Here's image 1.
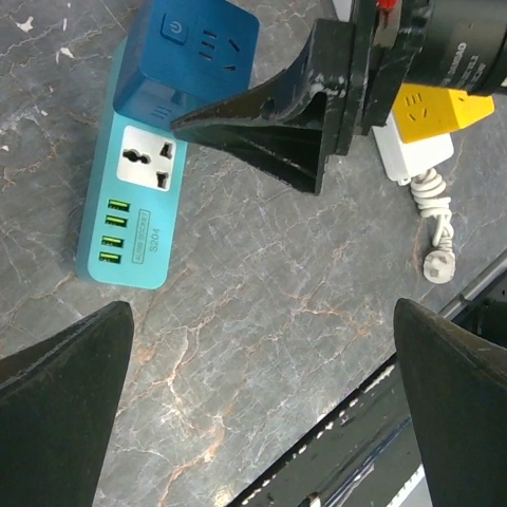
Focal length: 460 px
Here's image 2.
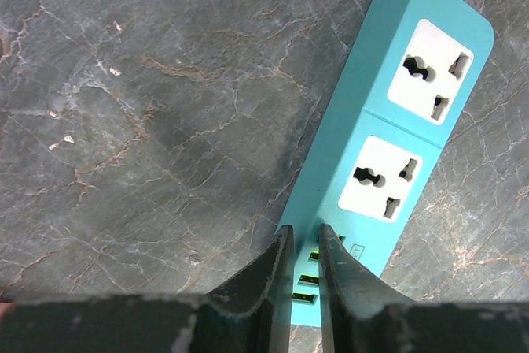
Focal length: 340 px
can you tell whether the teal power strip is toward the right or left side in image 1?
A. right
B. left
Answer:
B
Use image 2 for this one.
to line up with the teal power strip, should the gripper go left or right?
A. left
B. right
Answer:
B
